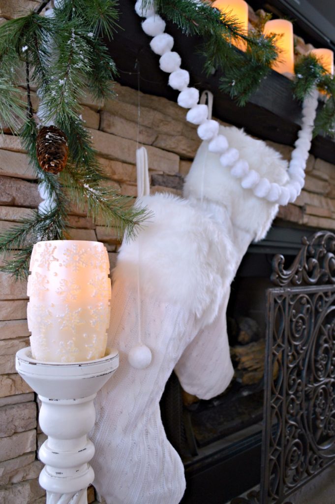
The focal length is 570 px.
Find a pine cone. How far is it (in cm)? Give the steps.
Position in the image: (51, 149)
Endpoints: (49, 126), (54, 173)
Span in pixels = sqrt((54 - 49)^2 + (173 - 126)^2) = 47 px
True span: about 6.4 cm
Distance from the camera = focal length * true span / span in pixels = 570 * 6.4 / 47 = 77.6 cm
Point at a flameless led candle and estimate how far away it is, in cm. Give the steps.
Position in the image: (68, 300)
Endpoints: (66, 362), (70, 239)
Span in pixels = sqrt((70 - 66)^2 + (362 - 239)^2) = 123 px
True span: about 16.4 cm
Distance from the camera = focal length * true span / span in pixels = 570 * 16.4 / 123 = 76.0 cm
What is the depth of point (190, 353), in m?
1.057
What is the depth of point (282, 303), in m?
1.147
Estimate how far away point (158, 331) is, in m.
0.930
